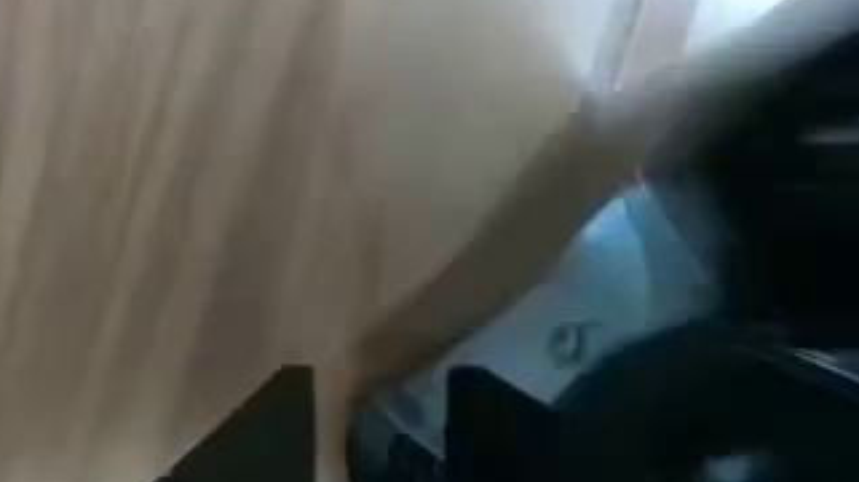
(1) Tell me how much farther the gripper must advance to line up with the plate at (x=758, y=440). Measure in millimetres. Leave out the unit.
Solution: 29
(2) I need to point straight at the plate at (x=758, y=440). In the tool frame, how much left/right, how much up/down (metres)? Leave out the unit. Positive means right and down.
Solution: [0.065, 0.022]
